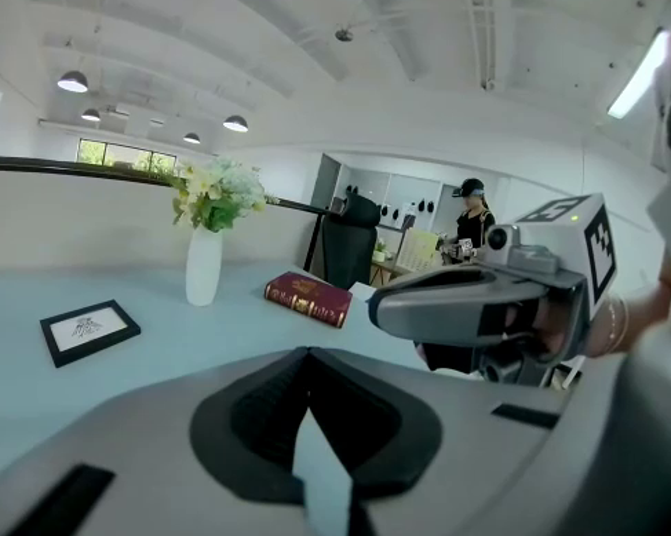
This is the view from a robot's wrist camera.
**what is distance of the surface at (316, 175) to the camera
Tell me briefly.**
441 centimetres or so.

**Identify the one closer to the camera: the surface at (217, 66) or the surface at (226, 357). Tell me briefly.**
Pretty sure it's the surface at (226, 357).

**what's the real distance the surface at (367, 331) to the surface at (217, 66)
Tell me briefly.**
505 centimetres or so.

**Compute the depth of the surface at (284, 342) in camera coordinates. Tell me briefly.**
The depth is 40 centimetres.

